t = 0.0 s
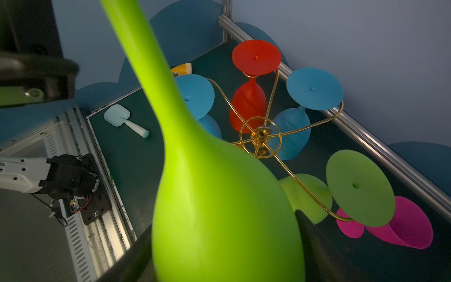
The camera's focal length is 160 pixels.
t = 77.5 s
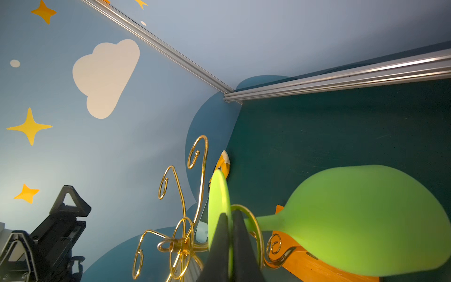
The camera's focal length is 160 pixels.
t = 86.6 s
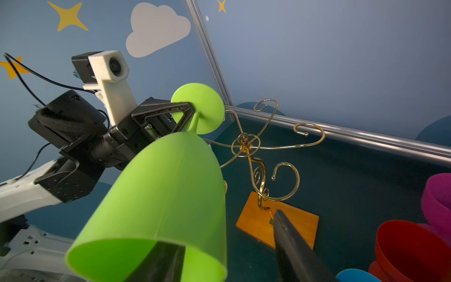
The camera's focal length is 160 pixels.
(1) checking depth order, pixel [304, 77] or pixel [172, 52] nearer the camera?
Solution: Pixel [304, 77].
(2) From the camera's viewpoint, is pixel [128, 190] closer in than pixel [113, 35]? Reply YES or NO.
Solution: YES.
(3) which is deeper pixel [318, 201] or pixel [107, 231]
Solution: Pixel [318, 201].
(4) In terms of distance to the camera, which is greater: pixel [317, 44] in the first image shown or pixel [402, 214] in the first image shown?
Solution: Pixel [317, 44] in the first image shown.
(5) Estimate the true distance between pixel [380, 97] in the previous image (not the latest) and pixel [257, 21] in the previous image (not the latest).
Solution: 32.6cm.
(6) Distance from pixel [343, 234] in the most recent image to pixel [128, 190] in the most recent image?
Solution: 53.1cm.
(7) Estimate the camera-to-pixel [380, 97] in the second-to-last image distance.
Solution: 35.8cm.
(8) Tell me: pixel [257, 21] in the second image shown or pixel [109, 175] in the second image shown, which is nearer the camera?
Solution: Pixel [257, 21] in the second image shown.
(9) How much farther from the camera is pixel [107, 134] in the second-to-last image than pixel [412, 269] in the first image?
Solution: 22.2cm.
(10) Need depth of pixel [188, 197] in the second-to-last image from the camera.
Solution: 80.7cm.
